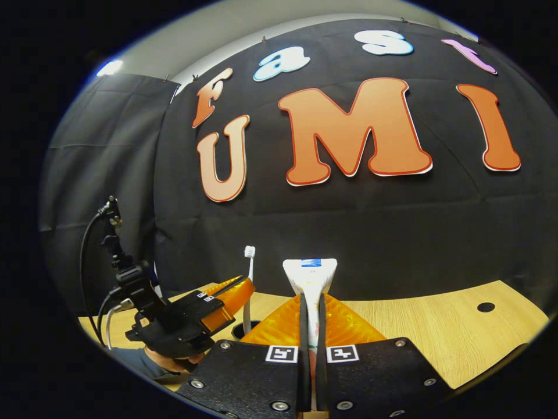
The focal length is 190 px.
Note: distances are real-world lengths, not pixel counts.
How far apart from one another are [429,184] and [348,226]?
0.228 meters

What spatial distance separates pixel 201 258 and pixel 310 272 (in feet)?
2.365

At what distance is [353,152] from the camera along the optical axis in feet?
1.270

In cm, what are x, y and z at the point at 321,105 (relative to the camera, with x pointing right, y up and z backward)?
(9.9, 31.2, -41.0)

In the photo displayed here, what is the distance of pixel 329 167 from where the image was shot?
16.80 inches

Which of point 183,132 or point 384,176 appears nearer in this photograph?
point 384,176

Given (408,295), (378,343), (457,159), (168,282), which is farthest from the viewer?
(168,282)

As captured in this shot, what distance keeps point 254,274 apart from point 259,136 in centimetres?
50.7

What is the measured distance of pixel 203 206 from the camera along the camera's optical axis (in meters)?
0.714

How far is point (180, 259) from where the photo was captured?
0.778 meters

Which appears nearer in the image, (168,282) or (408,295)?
(408,295)

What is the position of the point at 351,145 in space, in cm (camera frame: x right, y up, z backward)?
(16.4, 17.1, -38.6)

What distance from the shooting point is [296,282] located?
0.148m

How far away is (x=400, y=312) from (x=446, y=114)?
0.570 m

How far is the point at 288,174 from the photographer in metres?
0.488

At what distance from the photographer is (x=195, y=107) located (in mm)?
750

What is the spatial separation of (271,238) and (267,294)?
0.246 metres

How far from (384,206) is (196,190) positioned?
0.692m

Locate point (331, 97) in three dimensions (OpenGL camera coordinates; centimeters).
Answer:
(12.2, 33.9, -39.4)

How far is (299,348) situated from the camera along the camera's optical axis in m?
0.068

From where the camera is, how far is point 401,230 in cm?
35.7

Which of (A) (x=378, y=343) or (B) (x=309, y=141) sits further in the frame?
(B) (x=309, y=141)

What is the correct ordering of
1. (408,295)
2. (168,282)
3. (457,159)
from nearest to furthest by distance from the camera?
(457,159) < (408,295) < (168,282)
